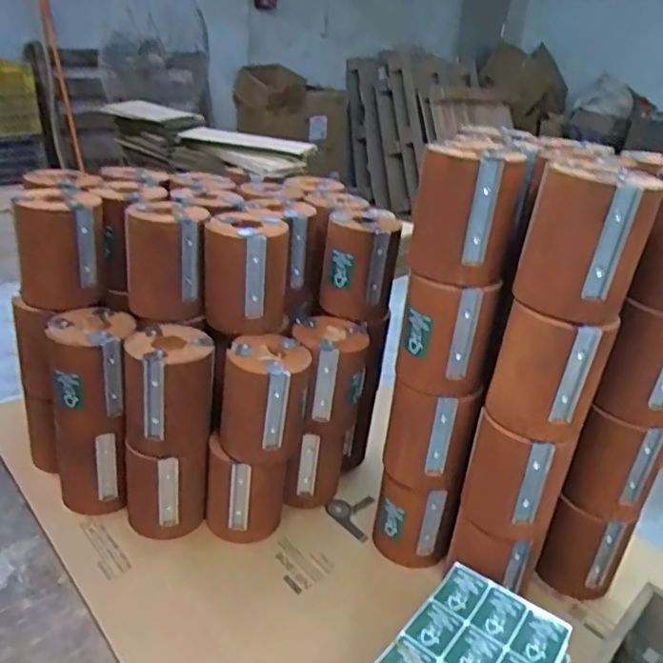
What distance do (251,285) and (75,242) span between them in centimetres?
18.0

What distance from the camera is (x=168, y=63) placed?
8.513 ft

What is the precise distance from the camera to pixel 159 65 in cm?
255.7

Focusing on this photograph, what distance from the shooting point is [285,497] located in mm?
627

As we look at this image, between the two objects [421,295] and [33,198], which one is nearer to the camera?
[421,295]

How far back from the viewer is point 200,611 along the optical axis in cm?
52.5

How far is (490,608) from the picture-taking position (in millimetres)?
479

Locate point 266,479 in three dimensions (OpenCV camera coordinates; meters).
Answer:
(-0.064, 0.145, 0.571)

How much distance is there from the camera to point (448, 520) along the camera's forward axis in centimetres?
56.7

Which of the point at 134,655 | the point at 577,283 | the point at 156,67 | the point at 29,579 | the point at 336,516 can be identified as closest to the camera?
the point at 577,283

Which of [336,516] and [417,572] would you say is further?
[336,516]

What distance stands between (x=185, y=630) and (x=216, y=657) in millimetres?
38

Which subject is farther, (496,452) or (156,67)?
(156,67)

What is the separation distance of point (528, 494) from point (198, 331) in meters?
0.33

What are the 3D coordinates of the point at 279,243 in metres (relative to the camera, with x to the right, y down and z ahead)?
(-0.050, -0.084, 0.559)

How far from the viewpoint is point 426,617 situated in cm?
46.8

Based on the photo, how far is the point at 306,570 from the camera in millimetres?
566

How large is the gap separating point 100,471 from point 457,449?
13.75 inches

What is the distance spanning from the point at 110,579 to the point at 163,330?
234 millimetres

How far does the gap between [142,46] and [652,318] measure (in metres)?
2.52

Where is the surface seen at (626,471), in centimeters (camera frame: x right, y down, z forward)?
(25.8, 12.2, 51.1)

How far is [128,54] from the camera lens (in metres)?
2.37

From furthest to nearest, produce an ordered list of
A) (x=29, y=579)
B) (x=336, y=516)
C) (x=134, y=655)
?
(x=336, y=516) → (x=29, y=579) → (x=134, y=655)
